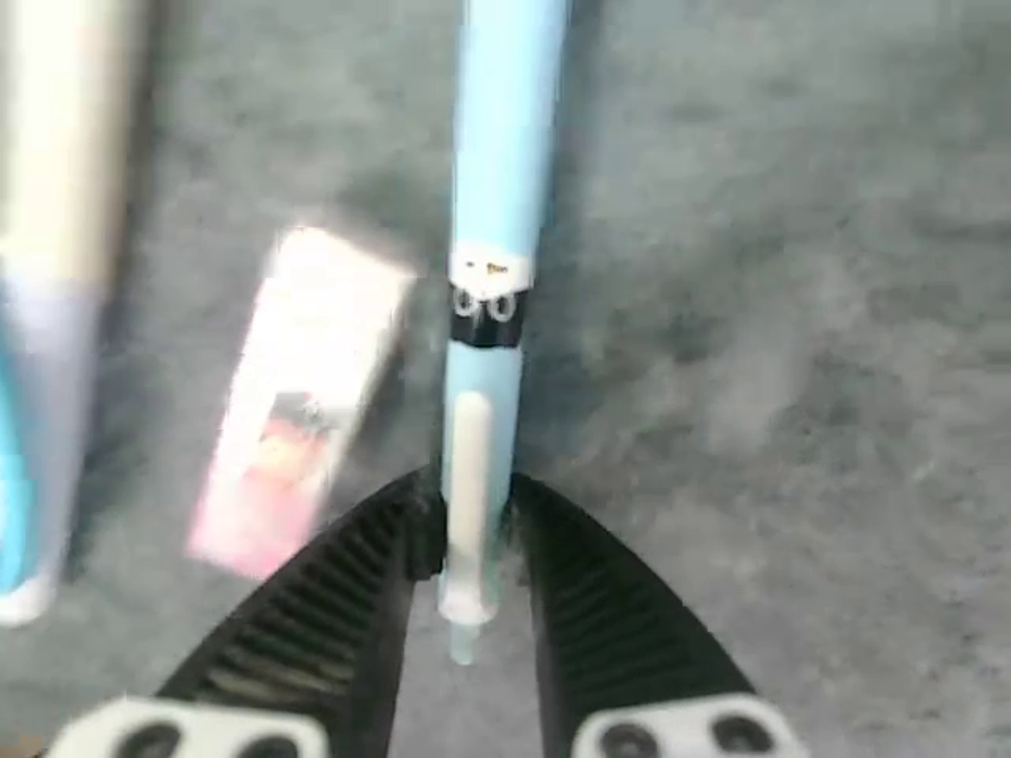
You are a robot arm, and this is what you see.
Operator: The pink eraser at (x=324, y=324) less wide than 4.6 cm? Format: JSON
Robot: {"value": true}
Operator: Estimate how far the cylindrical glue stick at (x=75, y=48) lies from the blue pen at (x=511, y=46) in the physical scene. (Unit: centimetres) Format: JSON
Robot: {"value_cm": 5.5}
